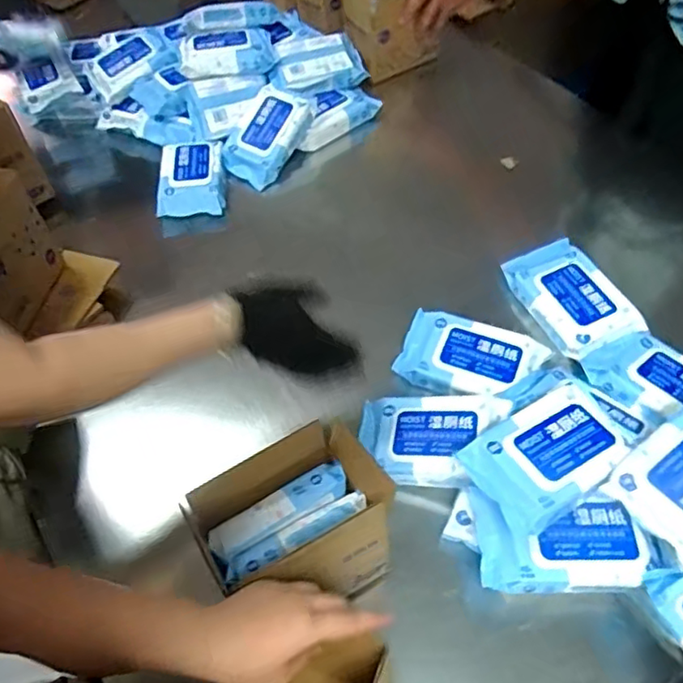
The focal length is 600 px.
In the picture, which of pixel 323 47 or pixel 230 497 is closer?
pixel 230 497

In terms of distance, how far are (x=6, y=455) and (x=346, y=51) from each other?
0.847 meters

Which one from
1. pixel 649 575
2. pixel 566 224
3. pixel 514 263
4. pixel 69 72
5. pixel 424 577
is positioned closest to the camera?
pixel 649 575

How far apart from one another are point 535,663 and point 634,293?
0.899 m

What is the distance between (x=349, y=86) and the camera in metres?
1.078

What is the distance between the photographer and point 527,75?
1.409 meters

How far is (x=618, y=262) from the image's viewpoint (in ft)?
4.050

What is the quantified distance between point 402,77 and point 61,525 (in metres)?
0.954

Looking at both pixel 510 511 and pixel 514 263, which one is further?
pixel 514 263

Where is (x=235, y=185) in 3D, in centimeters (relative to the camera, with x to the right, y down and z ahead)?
(-18.3, -25.8, 102.4)

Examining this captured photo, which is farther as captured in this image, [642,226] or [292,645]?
[642,226]

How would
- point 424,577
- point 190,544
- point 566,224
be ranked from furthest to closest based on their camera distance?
1. point 566,224
2. point 190,544
3. point 424,577

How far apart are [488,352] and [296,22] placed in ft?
2.544

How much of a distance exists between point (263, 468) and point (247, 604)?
154mm

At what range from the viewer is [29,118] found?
1132 millimetres

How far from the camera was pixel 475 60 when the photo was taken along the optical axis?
138.0 centimetres

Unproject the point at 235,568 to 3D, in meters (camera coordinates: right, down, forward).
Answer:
(-0.102, 0.215, 0.552)

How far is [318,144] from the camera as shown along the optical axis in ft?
3.433

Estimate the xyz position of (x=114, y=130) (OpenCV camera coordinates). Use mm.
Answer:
(-426, -388, 1125)

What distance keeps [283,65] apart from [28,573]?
92.0 centimetres

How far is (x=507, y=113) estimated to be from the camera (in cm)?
145.8

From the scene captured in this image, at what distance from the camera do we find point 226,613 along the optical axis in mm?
442

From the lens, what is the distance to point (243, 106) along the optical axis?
3.442ft
